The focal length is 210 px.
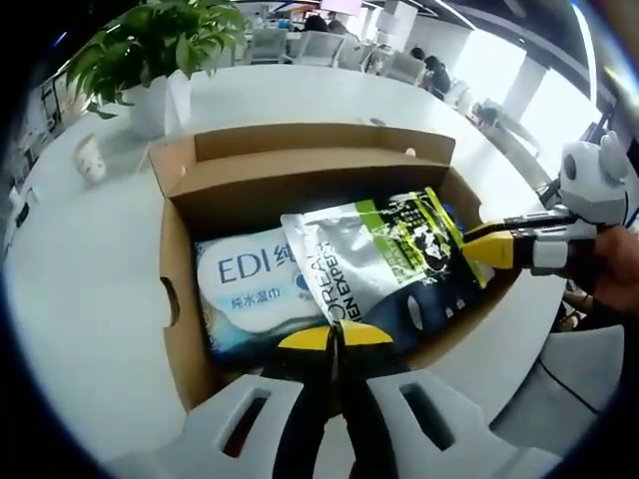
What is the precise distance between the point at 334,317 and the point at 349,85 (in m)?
0.736

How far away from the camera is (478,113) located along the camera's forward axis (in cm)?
307.5

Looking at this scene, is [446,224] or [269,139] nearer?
[446,224]

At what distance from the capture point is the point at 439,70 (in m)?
2.129

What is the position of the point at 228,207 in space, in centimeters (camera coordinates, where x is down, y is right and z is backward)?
(-2.0, -7.7, -14.9)

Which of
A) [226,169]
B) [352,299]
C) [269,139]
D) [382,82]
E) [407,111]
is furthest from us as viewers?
[382,82]

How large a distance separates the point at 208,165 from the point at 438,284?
10.28 inches

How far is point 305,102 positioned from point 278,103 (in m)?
0.066

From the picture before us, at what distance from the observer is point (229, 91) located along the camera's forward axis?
0.435m

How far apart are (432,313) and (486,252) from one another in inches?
2.66

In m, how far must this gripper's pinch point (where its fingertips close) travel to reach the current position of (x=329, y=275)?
0.026

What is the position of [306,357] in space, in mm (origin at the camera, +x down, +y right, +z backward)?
(51, -9, -75)

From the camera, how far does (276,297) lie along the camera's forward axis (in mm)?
127

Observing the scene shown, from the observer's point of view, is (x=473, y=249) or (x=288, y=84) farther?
(x=288, y=84)

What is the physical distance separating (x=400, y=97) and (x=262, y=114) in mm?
561

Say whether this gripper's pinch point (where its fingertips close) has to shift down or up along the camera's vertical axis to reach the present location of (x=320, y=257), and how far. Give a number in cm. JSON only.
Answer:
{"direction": "up", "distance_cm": 3.3}

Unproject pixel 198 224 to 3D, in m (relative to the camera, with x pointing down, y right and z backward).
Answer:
(-0.007, -0.104, -0.146)

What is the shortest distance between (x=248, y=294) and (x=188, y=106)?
44.4cm

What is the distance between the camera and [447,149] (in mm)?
222

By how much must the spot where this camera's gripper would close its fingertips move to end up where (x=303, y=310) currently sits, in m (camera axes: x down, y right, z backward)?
(-0.001, -0.013, -0.002)

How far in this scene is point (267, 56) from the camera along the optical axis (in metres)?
1.959

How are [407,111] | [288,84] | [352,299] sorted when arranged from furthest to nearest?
1. [407,111]
2. [288,84]
3. [352,299]

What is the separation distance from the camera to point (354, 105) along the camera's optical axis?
1.573ft

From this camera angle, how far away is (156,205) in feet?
0.688

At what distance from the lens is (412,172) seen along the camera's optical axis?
0.206 meters

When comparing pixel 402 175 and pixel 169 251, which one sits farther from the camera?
pixel 402 175

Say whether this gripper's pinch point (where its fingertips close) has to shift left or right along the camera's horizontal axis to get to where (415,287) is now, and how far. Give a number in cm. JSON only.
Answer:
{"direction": "right", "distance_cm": 6.7}
